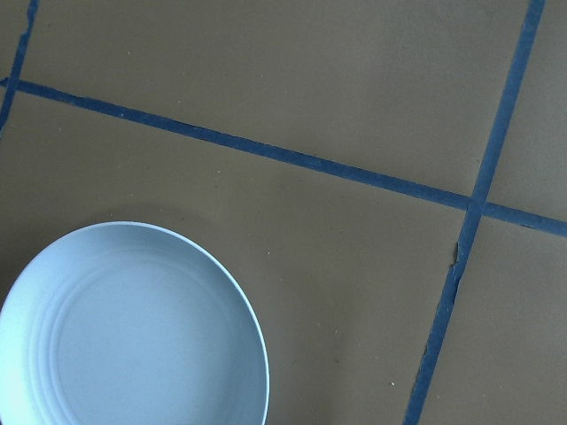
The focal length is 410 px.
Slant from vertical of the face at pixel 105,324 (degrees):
85 degrees
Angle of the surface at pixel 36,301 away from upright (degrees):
54 degrees
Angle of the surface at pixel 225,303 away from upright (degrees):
66 degrees
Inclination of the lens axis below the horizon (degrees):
80 degrees
